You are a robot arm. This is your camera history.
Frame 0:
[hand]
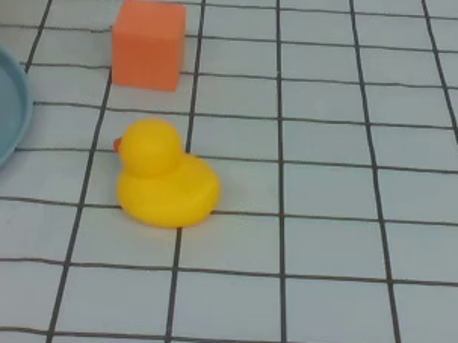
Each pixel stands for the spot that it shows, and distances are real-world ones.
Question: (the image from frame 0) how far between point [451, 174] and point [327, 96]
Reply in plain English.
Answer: roughly 9.2 cm

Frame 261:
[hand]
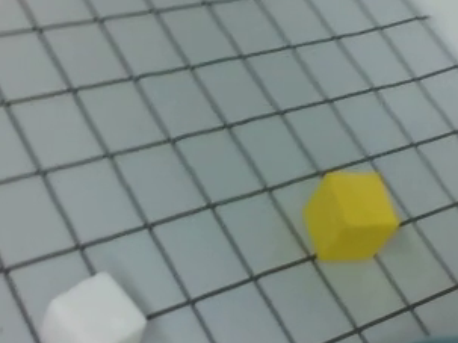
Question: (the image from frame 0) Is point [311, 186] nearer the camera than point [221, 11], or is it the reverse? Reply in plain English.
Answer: point [311, 186]

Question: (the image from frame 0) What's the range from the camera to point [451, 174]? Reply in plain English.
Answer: Roughly 49.0 cm.

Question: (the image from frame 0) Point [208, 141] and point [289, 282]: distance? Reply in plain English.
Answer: Around 11.2 cm.

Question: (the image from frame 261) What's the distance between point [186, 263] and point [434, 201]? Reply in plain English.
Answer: Somewhere around 18.4 cm.

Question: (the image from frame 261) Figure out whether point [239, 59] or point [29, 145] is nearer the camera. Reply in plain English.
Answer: Point [29, 145] is in front.

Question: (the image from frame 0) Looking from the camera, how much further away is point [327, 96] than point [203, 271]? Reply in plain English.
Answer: Depth difference is 12.1 cm.

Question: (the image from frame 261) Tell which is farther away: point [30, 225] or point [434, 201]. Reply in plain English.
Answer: Point [434, 201] is further away.

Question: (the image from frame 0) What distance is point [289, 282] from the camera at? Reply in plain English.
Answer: Point [289, 282] sits about 41.9 cm away.

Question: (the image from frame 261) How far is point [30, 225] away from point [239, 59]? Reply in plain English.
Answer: Looks like 19.9 cm.

